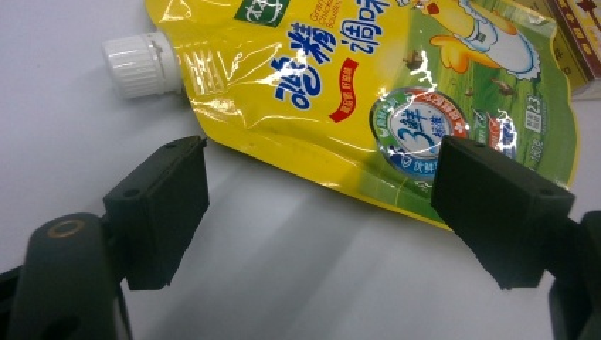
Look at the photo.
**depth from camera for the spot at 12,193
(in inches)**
~3.7 inches

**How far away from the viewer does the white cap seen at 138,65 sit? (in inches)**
~4.0 inches

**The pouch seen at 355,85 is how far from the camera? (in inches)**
~5.2 inches

